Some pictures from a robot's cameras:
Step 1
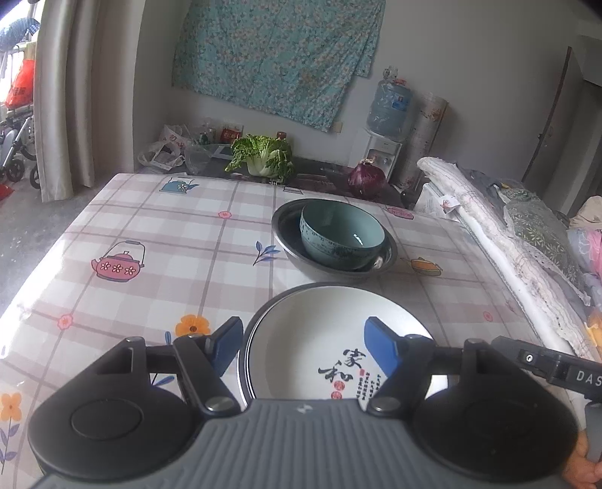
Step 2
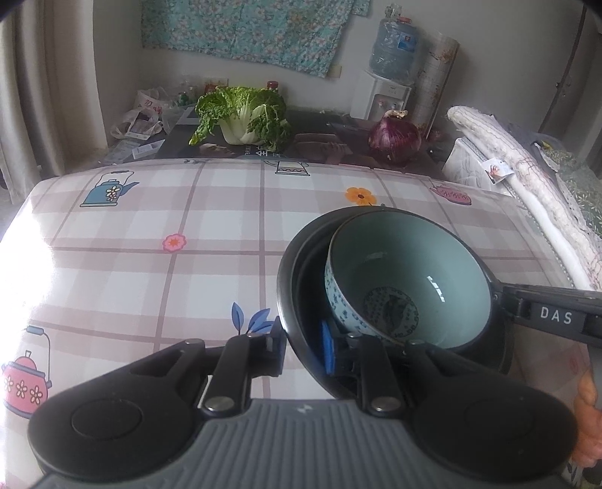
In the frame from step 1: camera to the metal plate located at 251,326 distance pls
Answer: 23.3 centimetres
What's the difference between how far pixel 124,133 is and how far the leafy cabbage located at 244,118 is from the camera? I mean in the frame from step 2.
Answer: 80.5 centimetres
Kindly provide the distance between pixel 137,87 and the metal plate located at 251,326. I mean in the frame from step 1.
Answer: 162.6 centimetres
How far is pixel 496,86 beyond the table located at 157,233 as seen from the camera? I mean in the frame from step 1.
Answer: 122.9 centimetres
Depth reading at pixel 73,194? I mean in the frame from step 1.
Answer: 112.6 centimetres
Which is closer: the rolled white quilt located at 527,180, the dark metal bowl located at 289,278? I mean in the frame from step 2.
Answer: the dark metal bowl
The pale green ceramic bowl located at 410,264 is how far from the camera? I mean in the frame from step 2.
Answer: 20.4 centimetres
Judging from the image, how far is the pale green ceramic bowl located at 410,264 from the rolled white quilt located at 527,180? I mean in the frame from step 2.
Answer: 42.4 centimetres
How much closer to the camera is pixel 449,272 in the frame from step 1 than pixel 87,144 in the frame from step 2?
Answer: 64.9 centimetres
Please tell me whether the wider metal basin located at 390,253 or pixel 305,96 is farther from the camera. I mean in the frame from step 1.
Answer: pixel 305,96
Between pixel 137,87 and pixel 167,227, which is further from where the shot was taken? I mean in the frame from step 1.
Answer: pixel 137,87
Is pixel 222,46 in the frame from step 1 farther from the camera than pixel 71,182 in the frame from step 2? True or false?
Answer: true
